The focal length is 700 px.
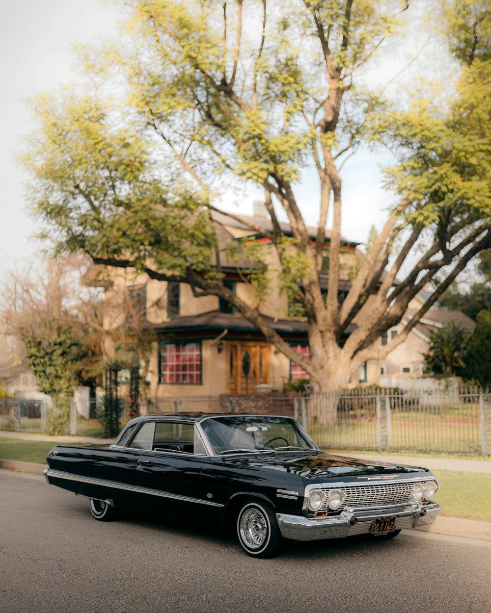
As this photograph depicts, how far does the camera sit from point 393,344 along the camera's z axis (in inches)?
846

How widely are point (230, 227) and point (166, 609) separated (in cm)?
2929

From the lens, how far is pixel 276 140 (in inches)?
717

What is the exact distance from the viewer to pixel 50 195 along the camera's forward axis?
2091 cm

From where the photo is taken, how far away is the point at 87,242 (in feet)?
67.6

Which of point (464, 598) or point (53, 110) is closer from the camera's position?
point (464, 598)

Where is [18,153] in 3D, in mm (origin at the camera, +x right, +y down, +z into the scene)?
(-6936, -4672, 21312)

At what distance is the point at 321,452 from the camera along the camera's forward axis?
27.1 feet

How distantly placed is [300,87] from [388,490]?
49.2ft

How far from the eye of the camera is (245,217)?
37.9 meters

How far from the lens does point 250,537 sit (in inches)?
271

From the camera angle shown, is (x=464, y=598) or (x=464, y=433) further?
(x=464, y=433)

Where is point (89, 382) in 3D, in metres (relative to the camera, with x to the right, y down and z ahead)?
(-7.49, 3.67, 33.53)

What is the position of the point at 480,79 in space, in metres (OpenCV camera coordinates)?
(6.40, -6.19, 19.02)

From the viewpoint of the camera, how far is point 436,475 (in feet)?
39.5

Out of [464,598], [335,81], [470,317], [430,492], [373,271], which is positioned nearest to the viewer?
[464,598]

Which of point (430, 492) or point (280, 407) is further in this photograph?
point (280, 407)

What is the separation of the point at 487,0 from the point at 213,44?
25.2 feet

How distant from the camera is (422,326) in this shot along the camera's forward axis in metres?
52.2

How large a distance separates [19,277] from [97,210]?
483 inches

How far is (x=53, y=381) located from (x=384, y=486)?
68.0 ft

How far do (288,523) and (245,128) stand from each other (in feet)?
44.3

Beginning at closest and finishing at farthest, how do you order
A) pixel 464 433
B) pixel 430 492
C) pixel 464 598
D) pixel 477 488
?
pixel 464 598 < pixel 430 492 < pixel 477 488 < pixel 464 433
